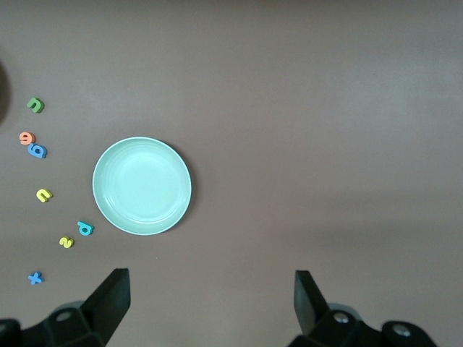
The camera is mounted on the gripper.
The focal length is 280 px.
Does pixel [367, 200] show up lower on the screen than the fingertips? No.
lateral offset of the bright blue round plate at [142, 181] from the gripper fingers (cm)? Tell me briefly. 17.2 centimetres left, approximately.
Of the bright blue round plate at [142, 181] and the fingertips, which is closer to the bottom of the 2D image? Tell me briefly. The fingertips are closer to the bottom edge than the bright blue round plate at [142, 181].
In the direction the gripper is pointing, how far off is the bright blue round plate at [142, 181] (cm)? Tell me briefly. 41.4 centimetres more.
